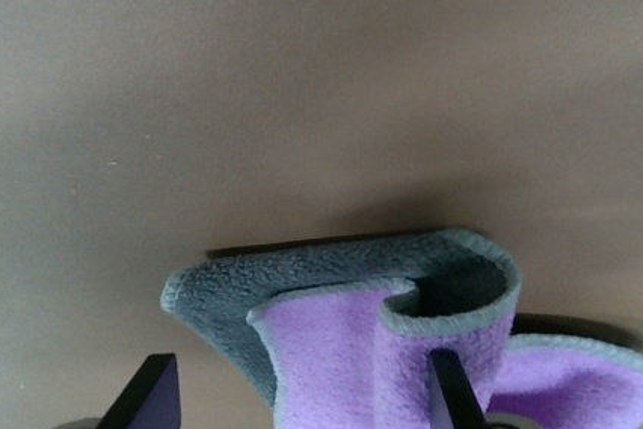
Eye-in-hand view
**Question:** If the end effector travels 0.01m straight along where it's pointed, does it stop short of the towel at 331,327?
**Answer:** yes

